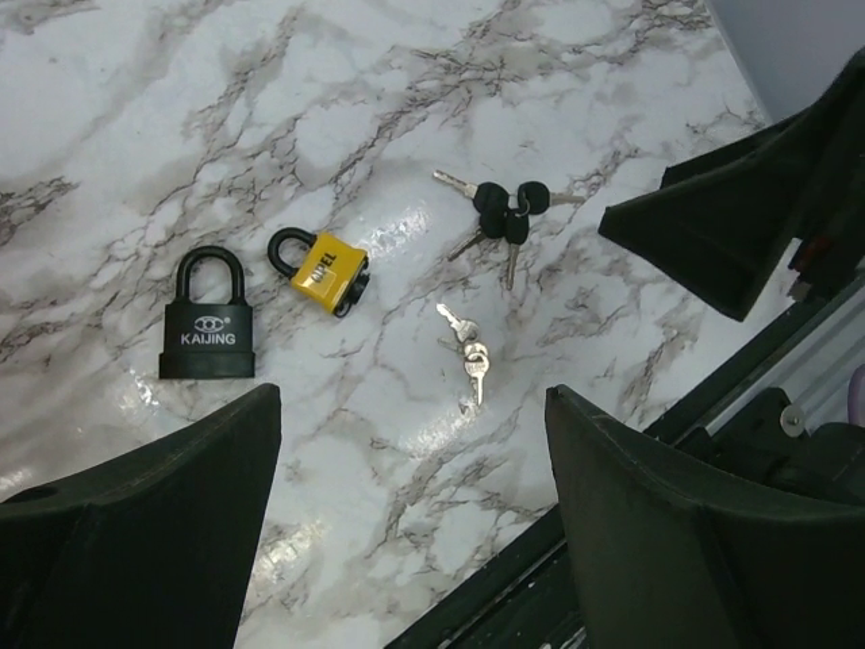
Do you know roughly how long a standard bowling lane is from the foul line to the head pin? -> About 18 metres (60 feet)
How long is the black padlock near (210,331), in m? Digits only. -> 0.088
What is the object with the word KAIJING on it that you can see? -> It is a black padlock.
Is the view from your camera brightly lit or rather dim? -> Rather dim, with some glare
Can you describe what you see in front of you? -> Two padlocks and two bunches of keys lie on a white and grey marble-patterned surface, with dark gripper parts around the edges of the view.
